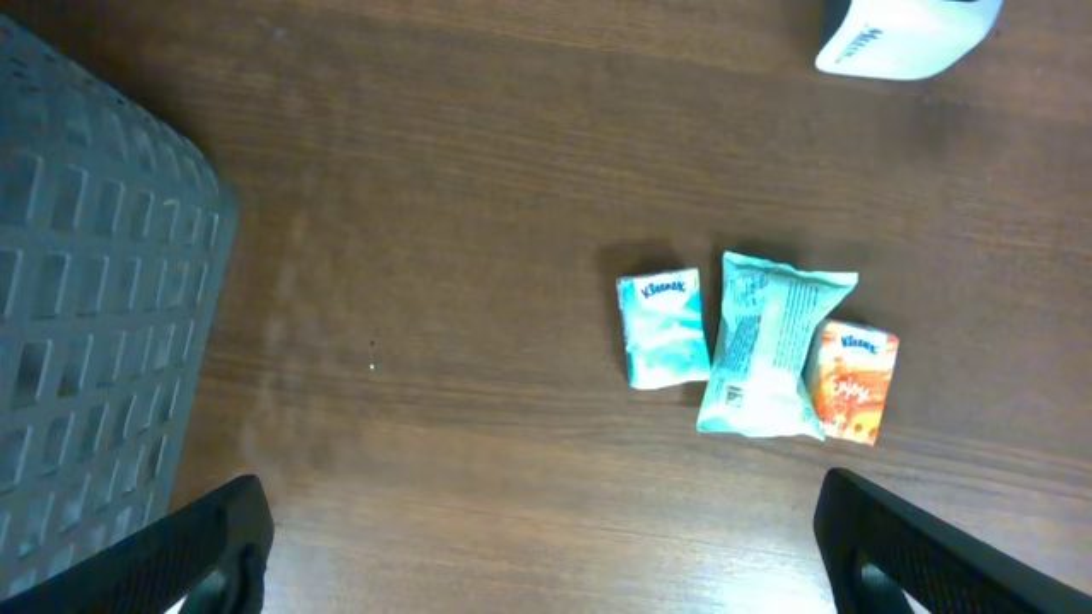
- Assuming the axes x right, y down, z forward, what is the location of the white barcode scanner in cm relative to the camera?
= 21.9, -16.9, 34.5
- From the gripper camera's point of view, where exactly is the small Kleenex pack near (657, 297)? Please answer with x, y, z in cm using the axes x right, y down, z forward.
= 7.1, -0.7, 36.1
